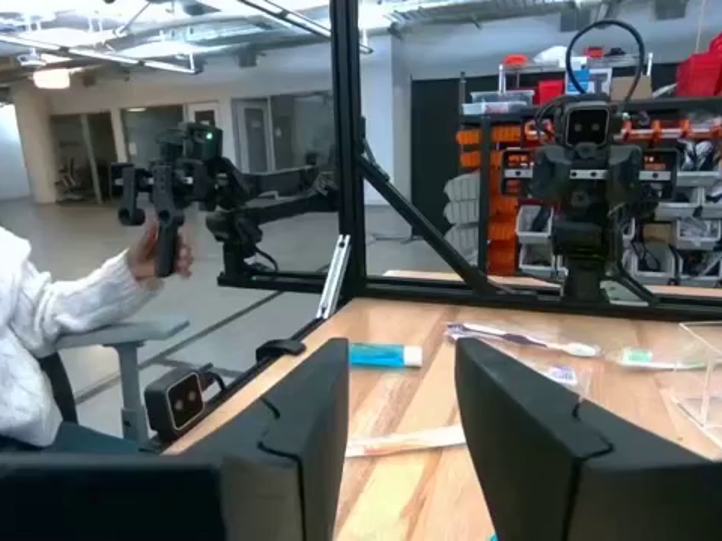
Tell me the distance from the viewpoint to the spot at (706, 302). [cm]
65.9 cm
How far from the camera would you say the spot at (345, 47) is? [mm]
726 mm
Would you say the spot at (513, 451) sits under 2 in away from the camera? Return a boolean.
False
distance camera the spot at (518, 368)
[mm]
87 mm
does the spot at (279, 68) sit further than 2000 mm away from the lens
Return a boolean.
True
